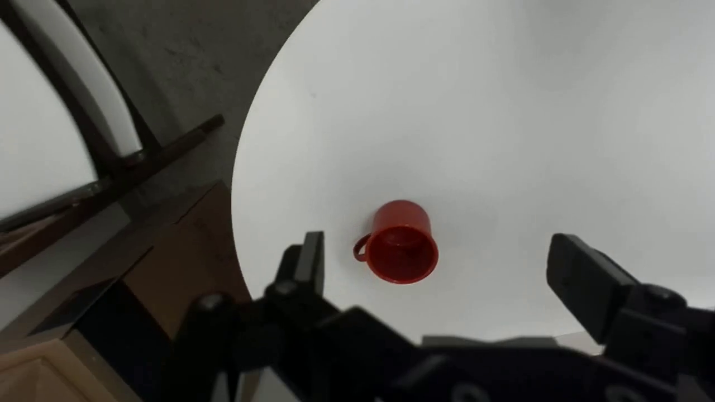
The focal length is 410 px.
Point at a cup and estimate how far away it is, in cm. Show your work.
Pixel: (400, 218)
Edge pixels: (381, 277), (424, 210)
Span in the image = √((424 − 381)² + (277 − 210)²) = 80 px
Physical span ≈ 10.7 cm
Depth = focal length × physical span / span in the image = 410 × 10.7 / 80 = 54.8 cm
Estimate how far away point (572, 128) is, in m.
0.50
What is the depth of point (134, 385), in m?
0.92
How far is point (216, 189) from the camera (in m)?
1.42
